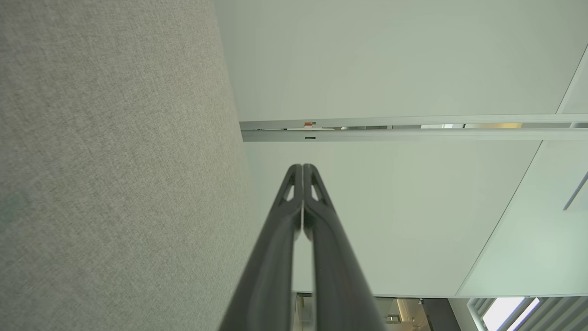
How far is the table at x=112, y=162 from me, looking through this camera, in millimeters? About 165 mm from the camera.
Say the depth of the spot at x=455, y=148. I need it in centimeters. 71.8 cm from the camera.
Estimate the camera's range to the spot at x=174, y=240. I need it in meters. The spot at x=174, y=240 sits about 0.233 m away.
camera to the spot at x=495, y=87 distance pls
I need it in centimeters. Roughly 60.2 cm from the viewpoint.
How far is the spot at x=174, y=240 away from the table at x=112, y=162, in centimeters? The distance is about 10.4 cm.
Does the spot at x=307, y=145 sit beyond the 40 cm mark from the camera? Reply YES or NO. YES
